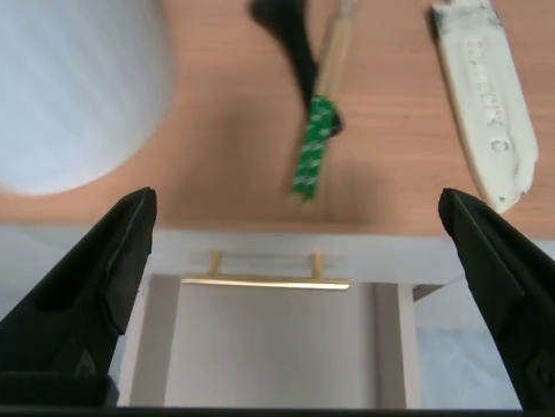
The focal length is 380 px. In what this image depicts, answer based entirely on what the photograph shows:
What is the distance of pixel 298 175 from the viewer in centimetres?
23.7

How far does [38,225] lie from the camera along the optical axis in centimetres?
23.7

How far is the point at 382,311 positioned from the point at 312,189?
0.379 metres

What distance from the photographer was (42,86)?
0.540ft

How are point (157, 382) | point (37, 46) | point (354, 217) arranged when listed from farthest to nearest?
point (157, 382)
point (354, 217)
point (37, 46)

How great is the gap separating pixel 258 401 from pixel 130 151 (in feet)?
1.457

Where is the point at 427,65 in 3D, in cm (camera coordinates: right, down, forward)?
(11.0, -10.5, 27.9)

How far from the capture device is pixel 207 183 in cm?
24.4

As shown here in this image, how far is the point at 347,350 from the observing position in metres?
0.573

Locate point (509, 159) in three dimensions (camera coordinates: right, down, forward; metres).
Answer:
(0.143, -0.030, 0.235)

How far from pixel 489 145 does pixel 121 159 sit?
229 millimetres

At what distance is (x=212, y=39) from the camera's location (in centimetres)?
29.4

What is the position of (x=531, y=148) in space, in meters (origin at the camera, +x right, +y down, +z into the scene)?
(0.161, -0.038, 0.241)

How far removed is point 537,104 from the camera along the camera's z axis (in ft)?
0.861

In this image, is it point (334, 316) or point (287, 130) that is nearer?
point (287, 130)

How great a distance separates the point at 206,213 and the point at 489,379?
0.927 m

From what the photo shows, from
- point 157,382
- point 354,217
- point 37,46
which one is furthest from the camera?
point 157,382

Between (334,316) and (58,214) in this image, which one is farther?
(334,316)

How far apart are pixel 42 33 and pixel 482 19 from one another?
29.3 cm

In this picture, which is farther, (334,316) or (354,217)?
(334,316)

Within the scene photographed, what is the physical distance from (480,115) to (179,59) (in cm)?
21.6

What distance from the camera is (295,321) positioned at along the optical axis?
59.1 cm

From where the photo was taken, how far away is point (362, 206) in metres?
0.237
